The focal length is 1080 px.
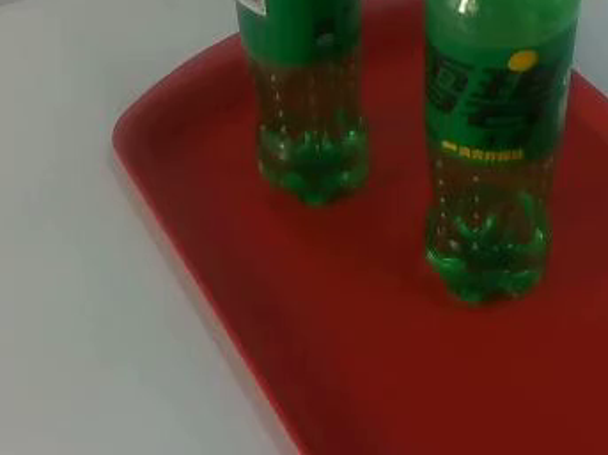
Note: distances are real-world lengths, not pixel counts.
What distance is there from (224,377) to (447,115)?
16.4 cm

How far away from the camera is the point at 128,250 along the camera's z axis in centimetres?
58.0

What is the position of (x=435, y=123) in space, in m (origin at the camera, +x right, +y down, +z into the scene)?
(0.056, -0.045, 0.467)

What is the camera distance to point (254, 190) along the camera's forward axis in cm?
60.4

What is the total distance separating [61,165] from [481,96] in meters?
0.29

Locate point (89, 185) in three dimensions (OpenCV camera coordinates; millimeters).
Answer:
(-121, -24, 620)

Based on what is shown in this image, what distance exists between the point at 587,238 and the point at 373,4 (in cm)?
21.2

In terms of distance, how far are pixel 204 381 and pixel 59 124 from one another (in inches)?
8.81

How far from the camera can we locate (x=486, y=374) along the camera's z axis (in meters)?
0.50

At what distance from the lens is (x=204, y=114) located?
0.65 meters

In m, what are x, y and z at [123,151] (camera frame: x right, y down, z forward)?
(-0.102, -0.043, 0.619)

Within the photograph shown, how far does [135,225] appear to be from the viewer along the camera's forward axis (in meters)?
0.59

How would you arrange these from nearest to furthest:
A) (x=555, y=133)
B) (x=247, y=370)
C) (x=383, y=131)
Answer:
(x=555, y=133) < (x=247, y=370) < (x=383, y=131)

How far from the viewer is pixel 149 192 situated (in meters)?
0.60

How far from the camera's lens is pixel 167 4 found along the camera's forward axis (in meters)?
0.75

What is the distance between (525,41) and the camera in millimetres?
416

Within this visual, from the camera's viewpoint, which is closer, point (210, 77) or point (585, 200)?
point (585, 200)

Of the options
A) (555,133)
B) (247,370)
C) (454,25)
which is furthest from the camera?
(247,370)

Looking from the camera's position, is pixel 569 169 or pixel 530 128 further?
pixel 569 169

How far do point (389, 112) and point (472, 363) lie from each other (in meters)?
0.19

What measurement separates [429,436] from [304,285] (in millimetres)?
111

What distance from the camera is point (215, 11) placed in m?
0.74

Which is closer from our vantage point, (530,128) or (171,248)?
(530,128)
